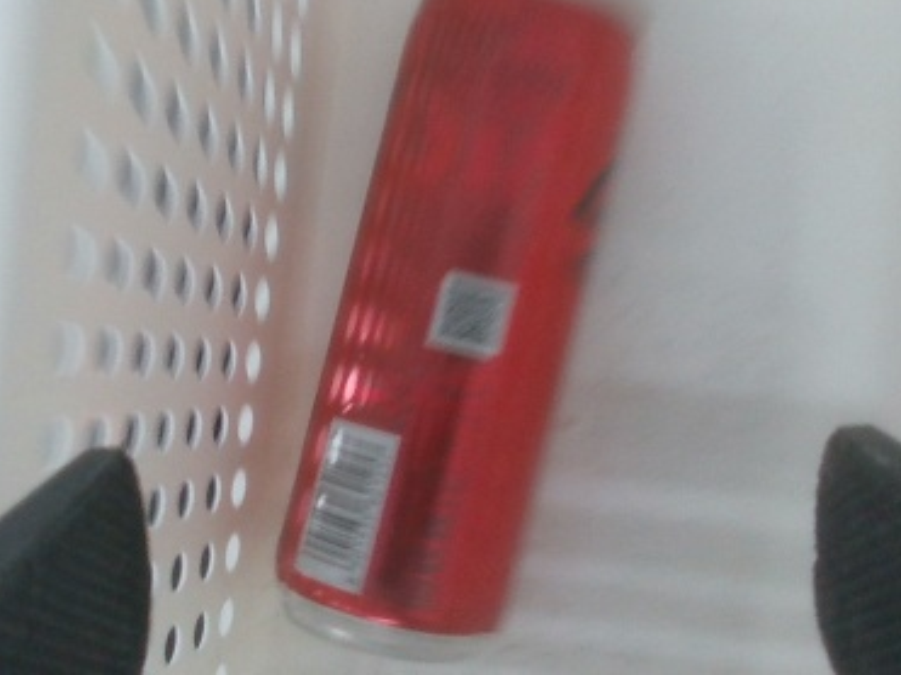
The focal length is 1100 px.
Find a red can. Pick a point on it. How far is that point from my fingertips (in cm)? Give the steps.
Where the fingertips would meet: at (481, 525), depth ≈ 11.9 cm
Red can: at (448, 350), depth ≈ 22.5 cm
Forward = object depth − fingertip depth = 22.5 − 11.9 = 10.6 cm
Right of the fingertips ≈ -0.3 cm
Down from the fingertips ≈ -0.8 cm
Total distance = √(forward² + right² + down²) = √(10.6² + (-0.3)² + (-0.8)²) = 10.6 cm
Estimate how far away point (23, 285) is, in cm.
17.6
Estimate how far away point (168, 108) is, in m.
0.214
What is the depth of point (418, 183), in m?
0.233
